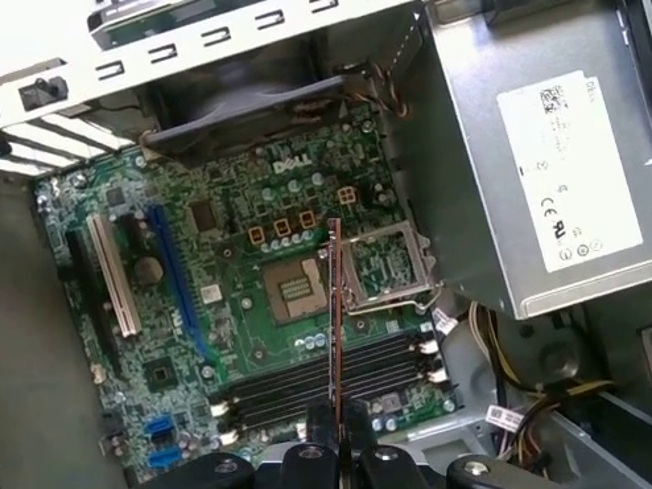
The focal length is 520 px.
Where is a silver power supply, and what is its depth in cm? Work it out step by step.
Location: (562, 184)
Opposite edges: (500, 25), (575, 301)
Size in pixels = √((575 - 500)² + (301 - 25)²) = 286 px
Actual size ≈ 12.1 cm
Distance = focal length × actual size / size in pixels = 520 × 12.1 / 286 = 22.0 cm
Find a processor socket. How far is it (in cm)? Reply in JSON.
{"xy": [298, 286], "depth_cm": 36.5}
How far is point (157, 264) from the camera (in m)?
0.36
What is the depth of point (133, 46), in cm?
20.5
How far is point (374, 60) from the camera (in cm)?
28.7
